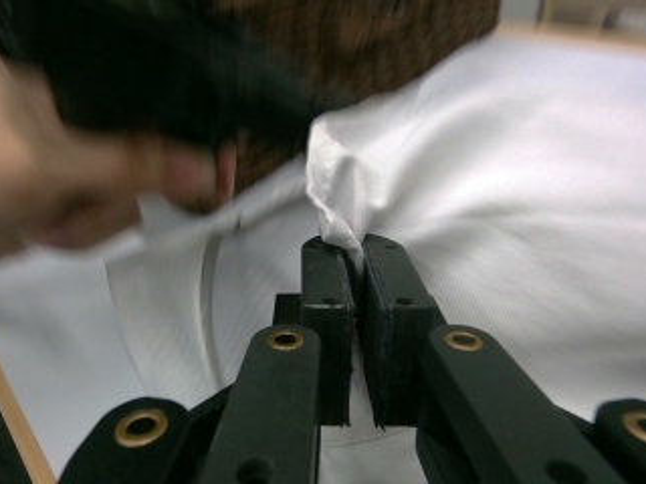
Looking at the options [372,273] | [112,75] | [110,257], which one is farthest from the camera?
[110,257]

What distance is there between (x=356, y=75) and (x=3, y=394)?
11.57 inches

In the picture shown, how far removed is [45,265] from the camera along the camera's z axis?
10.53 inches

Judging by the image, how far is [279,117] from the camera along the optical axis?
0.456ft

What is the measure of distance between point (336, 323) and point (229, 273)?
0.170 m

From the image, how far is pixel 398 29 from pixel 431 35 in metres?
0.047

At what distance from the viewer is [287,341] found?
7.2cm

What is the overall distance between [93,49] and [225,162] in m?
0.058

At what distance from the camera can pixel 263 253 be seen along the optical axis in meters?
0.249

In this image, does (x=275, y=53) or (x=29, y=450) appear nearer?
(x=29, y=450)

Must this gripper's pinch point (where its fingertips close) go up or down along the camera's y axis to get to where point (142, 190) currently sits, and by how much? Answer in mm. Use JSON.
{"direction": "up", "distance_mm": 24}

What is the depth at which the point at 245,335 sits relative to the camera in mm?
208

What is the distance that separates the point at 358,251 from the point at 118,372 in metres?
0.152

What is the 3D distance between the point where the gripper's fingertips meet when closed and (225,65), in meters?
0.069

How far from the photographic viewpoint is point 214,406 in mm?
63

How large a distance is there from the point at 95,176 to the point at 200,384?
0.100 meters

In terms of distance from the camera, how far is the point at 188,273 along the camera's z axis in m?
0.243

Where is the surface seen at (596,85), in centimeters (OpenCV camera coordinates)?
(20.9, -12.0, 33.8)

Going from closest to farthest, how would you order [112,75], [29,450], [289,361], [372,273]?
1. [289,361]
2. [372,273]
3. [112,75]
4. [29,450]

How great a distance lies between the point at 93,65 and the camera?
11.9cm

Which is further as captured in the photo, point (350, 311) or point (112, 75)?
point (112, 75)

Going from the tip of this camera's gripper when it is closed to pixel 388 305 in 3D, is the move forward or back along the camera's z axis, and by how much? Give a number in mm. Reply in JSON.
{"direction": "back", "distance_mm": 34}

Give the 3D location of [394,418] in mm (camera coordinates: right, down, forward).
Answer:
(13, 32, 79)

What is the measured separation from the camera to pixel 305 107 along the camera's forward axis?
0.140m

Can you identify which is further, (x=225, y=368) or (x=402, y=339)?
(x=225, y=368)

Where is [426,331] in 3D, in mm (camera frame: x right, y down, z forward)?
(18, 16, 78)

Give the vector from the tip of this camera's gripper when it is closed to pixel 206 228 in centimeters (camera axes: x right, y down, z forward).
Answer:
(-7.8, -1.5, 15.9)
